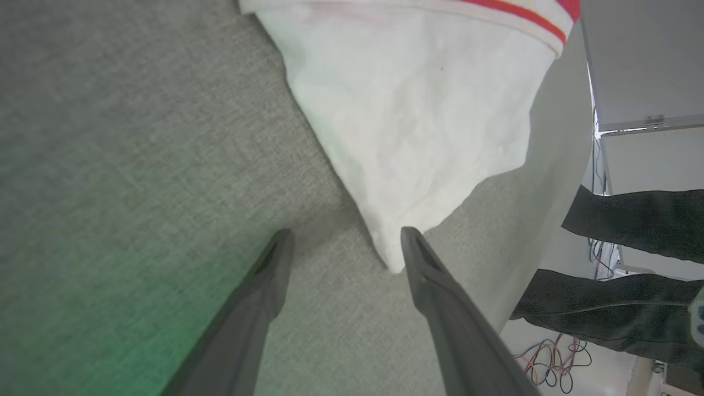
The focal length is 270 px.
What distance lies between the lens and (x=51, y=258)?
74 millimetres

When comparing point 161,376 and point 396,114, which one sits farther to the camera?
point 396,114

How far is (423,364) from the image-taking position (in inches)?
6.78

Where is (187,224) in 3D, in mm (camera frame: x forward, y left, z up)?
(92, 56, -13)

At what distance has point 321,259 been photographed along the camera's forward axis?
0.398 feet

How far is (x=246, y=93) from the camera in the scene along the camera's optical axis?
10.0cm

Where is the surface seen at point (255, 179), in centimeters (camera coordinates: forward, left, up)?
(10.3, 3.6, 0.3)

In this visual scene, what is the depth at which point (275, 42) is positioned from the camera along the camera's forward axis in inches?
4.08

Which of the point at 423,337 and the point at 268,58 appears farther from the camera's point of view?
the point at 423,337

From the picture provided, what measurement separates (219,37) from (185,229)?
0.224 ft

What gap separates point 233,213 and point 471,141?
0.137 meters

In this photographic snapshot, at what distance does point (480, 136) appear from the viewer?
0.166 m

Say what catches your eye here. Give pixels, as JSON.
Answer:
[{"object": "floor", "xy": [613, 365]}]

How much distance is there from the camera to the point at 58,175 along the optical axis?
7.4 centimetres

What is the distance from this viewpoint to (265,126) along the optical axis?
0.104 m

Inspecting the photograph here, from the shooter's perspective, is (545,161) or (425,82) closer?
(425,82)

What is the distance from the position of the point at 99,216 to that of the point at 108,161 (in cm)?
1.7

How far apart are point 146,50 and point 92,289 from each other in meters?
0.076
